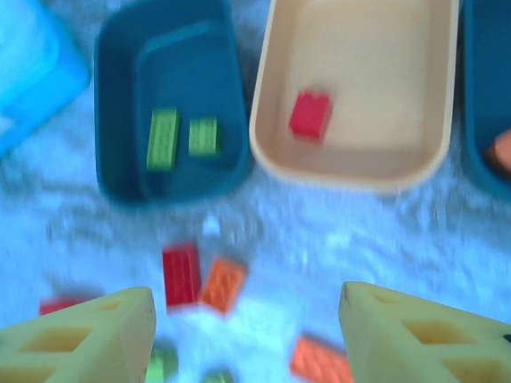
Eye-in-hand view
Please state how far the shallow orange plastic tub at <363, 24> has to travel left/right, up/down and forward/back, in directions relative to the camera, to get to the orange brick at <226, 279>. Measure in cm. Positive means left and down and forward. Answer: 14.6, 26.3, -3.7
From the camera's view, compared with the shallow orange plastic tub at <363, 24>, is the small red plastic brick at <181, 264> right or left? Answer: left
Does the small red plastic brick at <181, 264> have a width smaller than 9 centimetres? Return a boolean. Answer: True
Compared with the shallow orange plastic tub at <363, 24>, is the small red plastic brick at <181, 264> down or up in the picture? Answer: down
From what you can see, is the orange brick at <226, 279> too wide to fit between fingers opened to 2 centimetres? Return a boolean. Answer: True
